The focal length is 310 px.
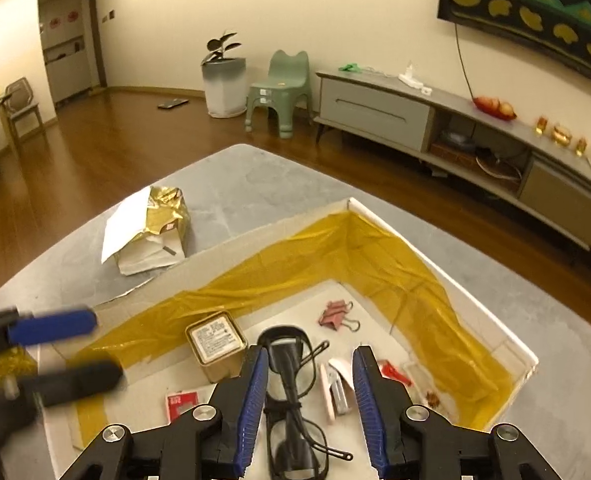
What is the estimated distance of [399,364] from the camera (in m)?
0.277

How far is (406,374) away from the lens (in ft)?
0.876

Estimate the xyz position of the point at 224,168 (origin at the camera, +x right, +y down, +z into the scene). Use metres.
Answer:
(-0.141, -0.144, 0.593)

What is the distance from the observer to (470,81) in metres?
1.234

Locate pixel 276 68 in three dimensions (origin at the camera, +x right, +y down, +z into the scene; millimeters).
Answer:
(-132, -1122, 1785)

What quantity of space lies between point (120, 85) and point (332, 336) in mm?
4925

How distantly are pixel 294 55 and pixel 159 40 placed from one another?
1.899m

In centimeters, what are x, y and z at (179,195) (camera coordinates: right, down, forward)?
(-18.0, -7.3, 45.5)

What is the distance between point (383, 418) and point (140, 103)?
3.704m

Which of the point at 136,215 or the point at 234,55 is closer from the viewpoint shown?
the point at 136,215

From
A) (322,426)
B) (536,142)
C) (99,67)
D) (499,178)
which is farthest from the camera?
(99,67)

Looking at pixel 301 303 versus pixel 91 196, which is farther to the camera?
pixel 91 196

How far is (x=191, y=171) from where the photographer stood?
23.29 inches

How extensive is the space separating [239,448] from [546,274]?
55.99 inches

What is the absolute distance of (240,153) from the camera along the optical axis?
0.645 meters

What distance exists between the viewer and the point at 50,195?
1.532 metres

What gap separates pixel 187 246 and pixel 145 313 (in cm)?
19.6

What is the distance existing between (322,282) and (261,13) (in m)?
2.223

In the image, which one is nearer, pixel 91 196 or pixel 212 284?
pixel 212 284

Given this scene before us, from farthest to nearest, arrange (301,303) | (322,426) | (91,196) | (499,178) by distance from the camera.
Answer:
(91,196) → (499,178) → (301,303) → (322,426)

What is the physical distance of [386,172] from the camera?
1528 millimetres

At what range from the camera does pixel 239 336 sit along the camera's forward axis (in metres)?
0.254

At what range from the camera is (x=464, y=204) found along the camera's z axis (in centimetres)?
131.8
